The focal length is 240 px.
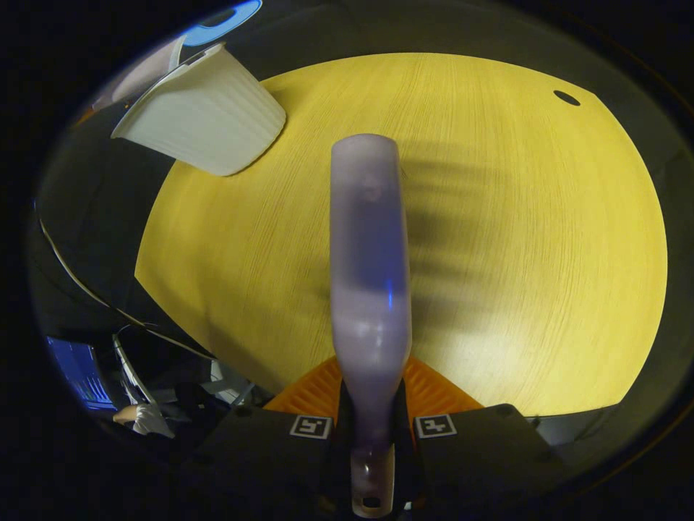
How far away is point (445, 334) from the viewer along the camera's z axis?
0.602ft

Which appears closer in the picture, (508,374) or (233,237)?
(508,374)

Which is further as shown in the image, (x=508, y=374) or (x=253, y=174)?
(x=253, y=174)

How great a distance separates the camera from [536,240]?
16.4 cm

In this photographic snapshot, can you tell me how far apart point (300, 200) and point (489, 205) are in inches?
8.01

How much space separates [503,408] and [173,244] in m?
0.485

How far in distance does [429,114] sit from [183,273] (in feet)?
1.463

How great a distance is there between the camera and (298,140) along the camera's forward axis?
0.276 meters

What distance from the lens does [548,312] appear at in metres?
0.150

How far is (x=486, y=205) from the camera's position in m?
0.187

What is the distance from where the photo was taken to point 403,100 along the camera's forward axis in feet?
0.783

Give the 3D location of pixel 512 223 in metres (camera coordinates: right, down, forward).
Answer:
(0.156, -0.041, 0.176)

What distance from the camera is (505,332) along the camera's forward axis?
6.46 inches

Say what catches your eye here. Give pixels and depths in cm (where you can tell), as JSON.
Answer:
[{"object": "desk", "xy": [518, 216], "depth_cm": 17.4}, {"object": "broom", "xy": [369, 275]}, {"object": "bin", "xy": [199, 130]}]

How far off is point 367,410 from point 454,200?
8.13 inches

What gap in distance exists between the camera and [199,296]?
0.292 meters

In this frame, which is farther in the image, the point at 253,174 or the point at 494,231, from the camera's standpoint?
the point at 253,174

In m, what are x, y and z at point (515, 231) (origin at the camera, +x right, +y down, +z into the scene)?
(0.157, -0.033, 0.174)
